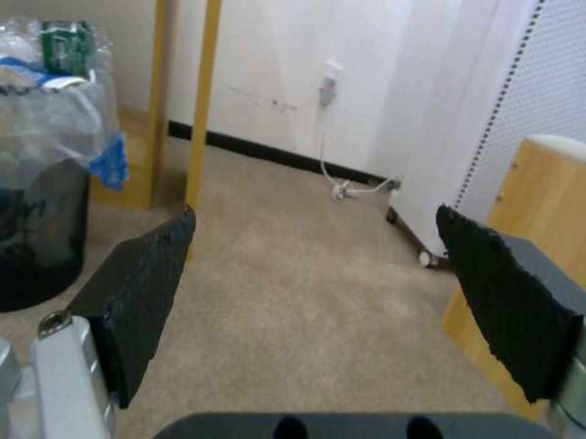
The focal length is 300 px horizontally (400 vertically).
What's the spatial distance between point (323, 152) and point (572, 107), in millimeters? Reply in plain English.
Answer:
As the crow flies, point (323, 152) to point (572, 107) is 825 millimeters.
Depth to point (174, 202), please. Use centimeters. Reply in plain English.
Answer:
The depth of point (174, 202) is 76.7 centimeters.
